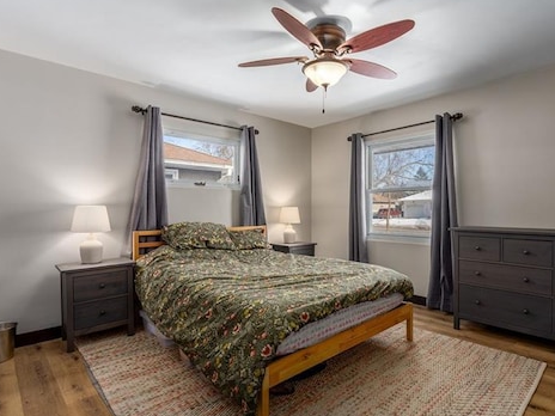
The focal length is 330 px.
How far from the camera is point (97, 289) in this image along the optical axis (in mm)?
3015

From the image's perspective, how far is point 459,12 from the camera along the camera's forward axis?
2.17 metres

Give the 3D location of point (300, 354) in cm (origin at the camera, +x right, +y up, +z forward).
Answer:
(14, -86, 191)

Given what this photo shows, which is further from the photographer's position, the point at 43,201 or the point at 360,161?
the point at 360,161

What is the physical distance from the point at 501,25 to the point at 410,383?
261 centimetres

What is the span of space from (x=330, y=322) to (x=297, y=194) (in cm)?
319

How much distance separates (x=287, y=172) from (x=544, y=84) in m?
3.20

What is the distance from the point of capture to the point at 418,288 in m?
3.93

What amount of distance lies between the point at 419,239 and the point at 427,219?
10.7 inches

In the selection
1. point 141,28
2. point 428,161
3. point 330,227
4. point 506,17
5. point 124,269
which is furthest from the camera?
point 330,227

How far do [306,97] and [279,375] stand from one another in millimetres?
3098

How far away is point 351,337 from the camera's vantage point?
7.31ft

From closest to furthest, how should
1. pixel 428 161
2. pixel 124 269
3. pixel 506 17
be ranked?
pixel 506 17, pixel 124 269, pixel 428 161

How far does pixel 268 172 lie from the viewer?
15.8ft

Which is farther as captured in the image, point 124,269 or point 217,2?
point 124,269

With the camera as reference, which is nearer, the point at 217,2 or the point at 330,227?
the point at 217,2

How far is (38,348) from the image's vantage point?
9.76ft

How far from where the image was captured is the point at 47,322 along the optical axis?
3177 mm

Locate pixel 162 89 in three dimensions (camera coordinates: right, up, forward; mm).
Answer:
(-1243, 1301, 3824)

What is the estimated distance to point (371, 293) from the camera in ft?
7.64

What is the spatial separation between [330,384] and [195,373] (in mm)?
964

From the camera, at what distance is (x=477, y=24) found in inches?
90.5

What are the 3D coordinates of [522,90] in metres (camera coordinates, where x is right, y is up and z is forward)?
(2.43, 1.17, 3.10)
